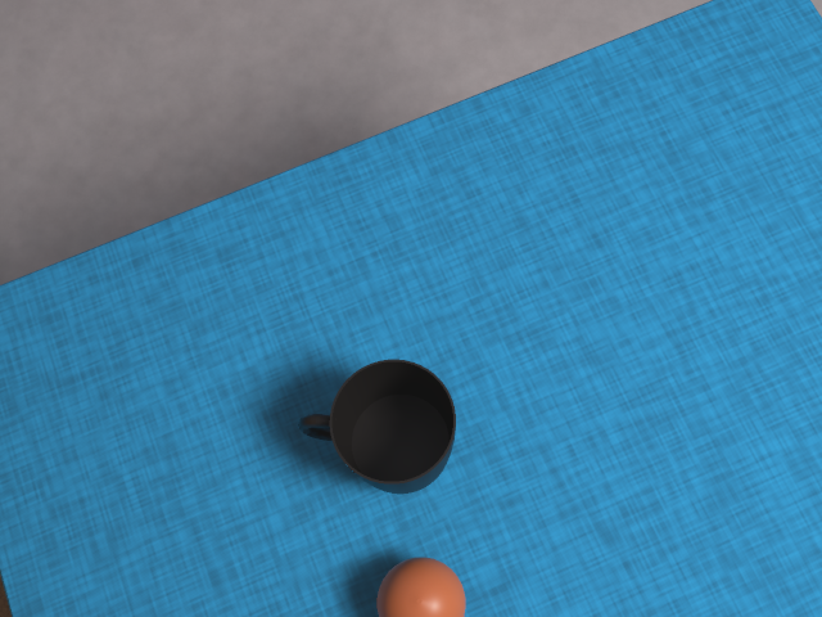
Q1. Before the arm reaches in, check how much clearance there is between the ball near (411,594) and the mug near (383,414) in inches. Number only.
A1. 2.0

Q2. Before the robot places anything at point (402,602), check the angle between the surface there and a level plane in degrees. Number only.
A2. 22

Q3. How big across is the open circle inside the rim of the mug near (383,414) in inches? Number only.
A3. 3.5

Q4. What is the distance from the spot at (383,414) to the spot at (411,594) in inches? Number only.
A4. 6.2

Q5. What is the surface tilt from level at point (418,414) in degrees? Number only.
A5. 0

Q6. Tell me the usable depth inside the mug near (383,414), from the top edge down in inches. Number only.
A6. 3.4

